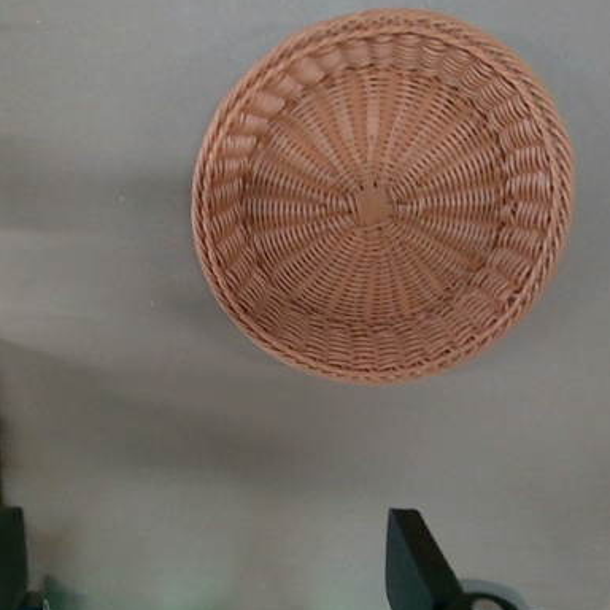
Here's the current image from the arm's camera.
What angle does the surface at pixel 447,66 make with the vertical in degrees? 26
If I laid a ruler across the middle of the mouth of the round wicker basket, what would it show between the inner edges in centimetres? 27.6
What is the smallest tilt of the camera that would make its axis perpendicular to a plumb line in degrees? 70
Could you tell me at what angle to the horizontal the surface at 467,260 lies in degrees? 2
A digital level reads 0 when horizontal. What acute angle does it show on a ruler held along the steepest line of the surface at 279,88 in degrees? 60
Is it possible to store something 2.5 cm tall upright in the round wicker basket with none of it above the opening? yes
